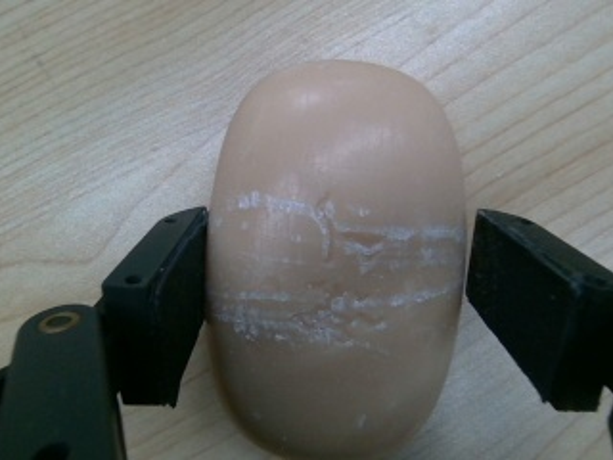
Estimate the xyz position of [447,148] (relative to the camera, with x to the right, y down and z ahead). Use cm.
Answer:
(2.7, -1.6, 8.0)

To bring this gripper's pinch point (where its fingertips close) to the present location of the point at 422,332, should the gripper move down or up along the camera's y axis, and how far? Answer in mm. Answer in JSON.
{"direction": "down", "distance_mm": 17}

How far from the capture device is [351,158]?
7.4 centimetres

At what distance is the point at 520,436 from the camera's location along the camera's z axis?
0.114m

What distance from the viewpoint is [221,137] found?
0.110 metres

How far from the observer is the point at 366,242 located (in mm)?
73

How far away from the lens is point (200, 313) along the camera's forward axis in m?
0.082

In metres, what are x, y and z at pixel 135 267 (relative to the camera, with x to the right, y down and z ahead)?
(-0.029, 0.006, 0.069)

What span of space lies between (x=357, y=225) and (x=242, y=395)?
3.8 centimetres

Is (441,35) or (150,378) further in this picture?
(441,35)

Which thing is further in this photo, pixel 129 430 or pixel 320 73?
pixel 129 430

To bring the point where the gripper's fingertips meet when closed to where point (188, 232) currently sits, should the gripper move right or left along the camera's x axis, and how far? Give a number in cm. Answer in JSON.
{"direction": "left", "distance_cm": 3.1}

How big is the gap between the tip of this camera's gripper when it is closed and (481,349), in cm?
5.0

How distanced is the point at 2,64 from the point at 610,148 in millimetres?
163

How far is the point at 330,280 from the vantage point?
0.238 ft

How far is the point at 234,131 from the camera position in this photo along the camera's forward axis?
8.1 cm

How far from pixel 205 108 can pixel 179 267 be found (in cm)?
5.4

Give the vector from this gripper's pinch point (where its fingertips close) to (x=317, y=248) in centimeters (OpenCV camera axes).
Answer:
(-0.6, 0.1, -3.9)

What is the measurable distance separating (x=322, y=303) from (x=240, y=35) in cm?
7.6

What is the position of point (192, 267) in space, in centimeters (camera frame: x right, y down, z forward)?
(-2.1, 0.7, 7.8)

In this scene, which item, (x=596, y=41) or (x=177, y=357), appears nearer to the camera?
(x=177, y=357)

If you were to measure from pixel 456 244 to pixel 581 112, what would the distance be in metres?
0.064

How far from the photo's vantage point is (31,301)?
111 millimetres

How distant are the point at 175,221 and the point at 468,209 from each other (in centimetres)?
7.5

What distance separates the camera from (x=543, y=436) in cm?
11.4
